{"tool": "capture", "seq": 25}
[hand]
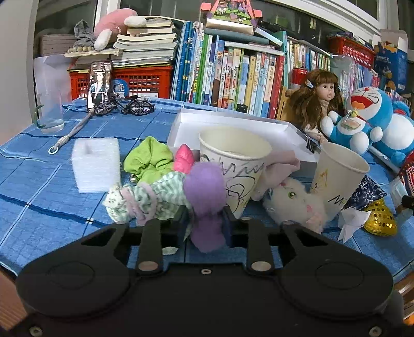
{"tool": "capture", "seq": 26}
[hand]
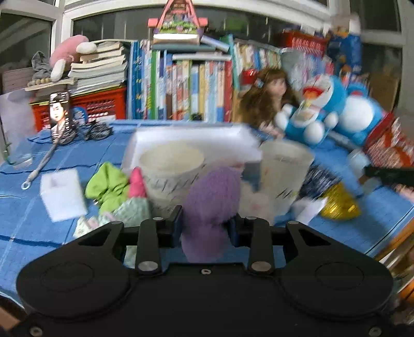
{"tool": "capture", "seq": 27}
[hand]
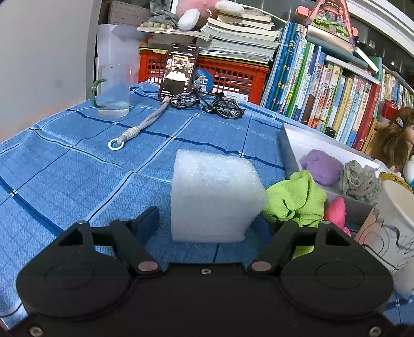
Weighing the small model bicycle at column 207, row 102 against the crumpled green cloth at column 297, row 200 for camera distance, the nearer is the crumpled green cloth.
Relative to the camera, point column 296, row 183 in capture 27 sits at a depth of 0.148 metres.
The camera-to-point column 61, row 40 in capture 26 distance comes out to 0.559 metres.
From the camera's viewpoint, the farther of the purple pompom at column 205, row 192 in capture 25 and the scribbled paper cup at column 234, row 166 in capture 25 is the scribbled paper cup.
